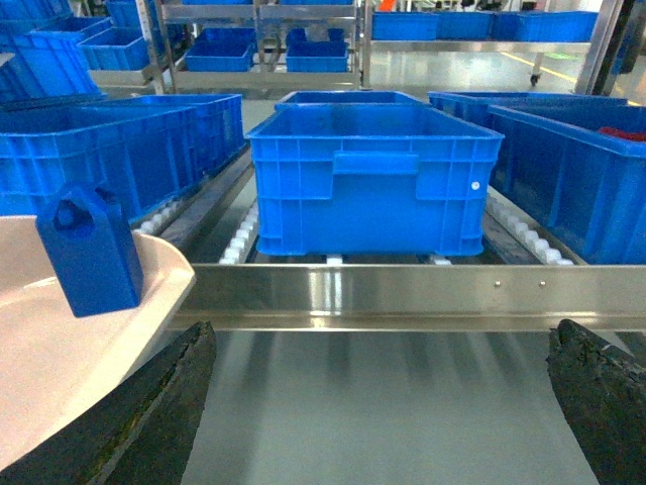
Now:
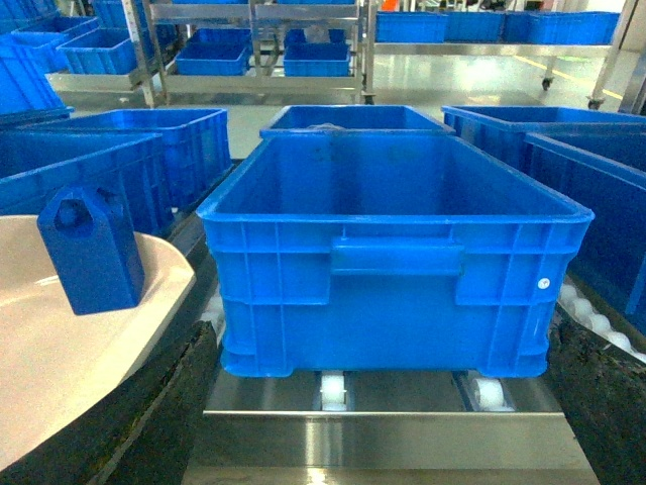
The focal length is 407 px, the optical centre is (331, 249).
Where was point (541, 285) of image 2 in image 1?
[473, 187]
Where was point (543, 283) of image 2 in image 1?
[475, 185]
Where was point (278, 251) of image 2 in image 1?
[299, 160]
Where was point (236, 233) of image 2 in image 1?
[272, 148]
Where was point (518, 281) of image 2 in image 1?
[457, 183]
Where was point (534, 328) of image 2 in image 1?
[471, 219]
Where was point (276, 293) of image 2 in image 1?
[296, 191]
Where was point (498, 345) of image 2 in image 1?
[447, 232]
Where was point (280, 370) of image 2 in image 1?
[298, 251]
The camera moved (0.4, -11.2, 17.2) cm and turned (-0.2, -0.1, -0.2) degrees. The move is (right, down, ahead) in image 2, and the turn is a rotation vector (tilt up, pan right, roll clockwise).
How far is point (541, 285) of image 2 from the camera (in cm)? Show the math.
In image 1: (473, 187)
Lens distortion: small
With the camera's turn undone = (473, 187) rotated by (0.2, 0.1, 0.2) degrees = (474, 186)
Disparity in y = 186 - 285 = -99 px
Pixels from centre = 186 - 249 = -63 px
Depth = (focal length * move down - pixels from centre * move ahead) / disparity = (407 * (-11.2) - (-63) * 17.2) / (-99) = (-4558.4 - (-1083.6)) / (-99) = -3474.8 / (-99) = 35.1 cm
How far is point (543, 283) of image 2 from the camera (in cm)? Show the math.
In image 1: (475, 185)
Lens distortion: small
With the camera's turn undone = (475, 185) rotated by (0.2, 0.1, 0.2) degrees = (476, 184)
Disparity in y = 184 - 283 = -99 px
Pixels from centre = 184 - 249 = -65 px
Depth = (focal length * move down - pixels from centre * move ahead) / disparity = (407 * (-11.2) - (-65) * 17.2) / (-99) = (-4558.4 - (-1118)) / (-99) = -3440.4 / (-99) = 34.8 cm
